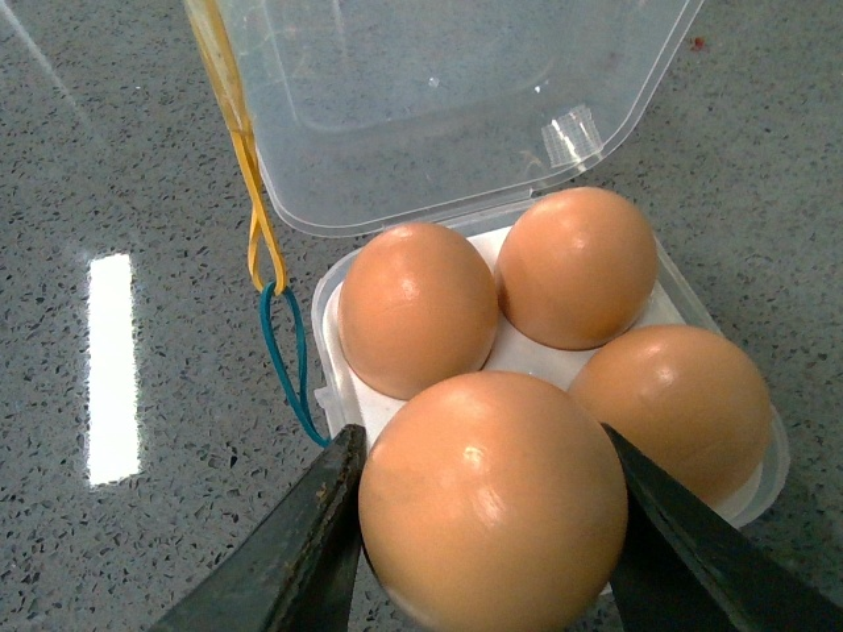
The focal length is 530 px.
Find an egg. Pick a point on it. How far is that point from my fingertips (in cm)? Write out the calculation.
Where the fingertips would meet: pixel (463, 440), depth ≈ 10.0 cm
Egg: pixel (493, 487), depth ≈ 6.9 cm
Forward = object depth - fingertip depth = 6.9 - 10.0 = -3.1 cm
Right of the fingertips ≈ 0.1 cm
Down from the fingertips ≈ -0.1 cm
Distance = sqrt(forward^2 + right^2 + down^2) = sqrt((-3.1)^2 + 0.1^2 + (-0.1)^2) = 3.1 cm
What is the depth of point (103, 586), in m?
0.141
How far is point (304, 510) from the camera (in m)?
0.074
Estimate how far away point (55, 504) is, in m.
0.153
